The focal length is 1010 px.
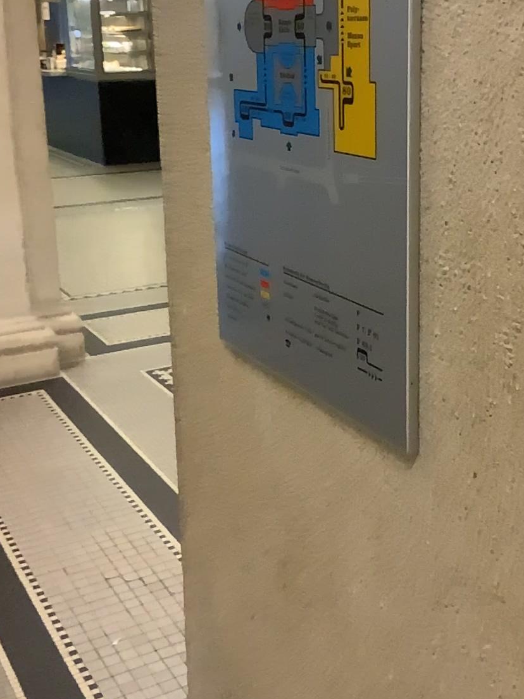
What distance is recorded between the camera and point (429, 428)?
0.92 m

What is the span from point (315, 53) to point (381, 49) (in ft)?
0.40

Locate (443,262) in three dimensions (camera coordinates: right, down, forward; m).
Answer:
(0.16, -0.07, 0.86)

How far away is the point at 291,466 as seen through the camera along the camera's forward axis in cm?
120

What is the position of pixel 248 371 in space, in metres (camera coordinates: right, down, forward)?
(-0.02, 0.03, 1.26)

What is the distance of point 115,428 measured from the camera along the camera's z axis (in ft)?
13.4

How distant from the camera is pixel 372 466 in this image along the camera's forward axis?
3.38 feet

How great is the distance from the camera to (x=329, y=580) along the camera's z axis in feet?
3.83

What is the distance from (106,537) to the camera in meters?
3.27

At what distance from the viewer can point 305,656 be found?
4.14 feet

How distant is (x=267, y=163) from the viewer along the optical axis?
109 cm

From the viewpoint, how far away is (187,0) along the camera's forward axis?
127 centimetres

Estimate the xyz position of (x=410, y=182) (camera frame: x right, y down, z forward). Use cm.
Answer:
(13, -15, 87)

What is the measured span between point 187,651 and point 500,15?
1.24 meters
